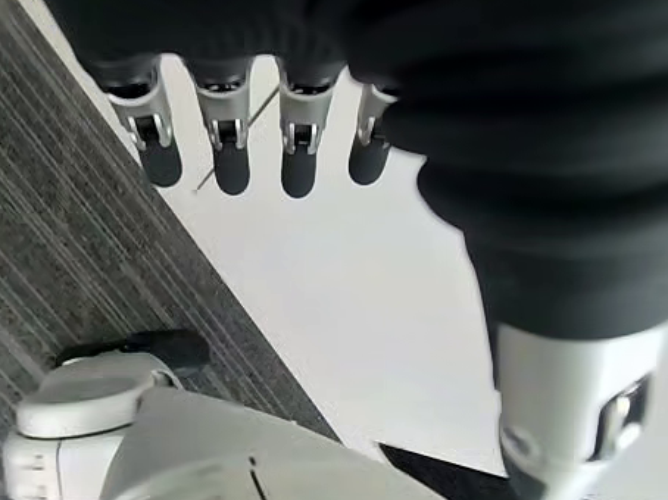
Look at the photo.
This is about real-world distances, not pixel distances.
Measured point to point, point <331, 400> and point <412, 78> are 66.3 centimetres apart.
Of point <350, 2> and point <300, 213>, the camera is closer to point <350, 2>.
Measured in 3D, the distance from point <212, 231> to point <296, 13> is 57.9 centimetres.
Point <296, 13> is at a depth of 7.7 centimetres.
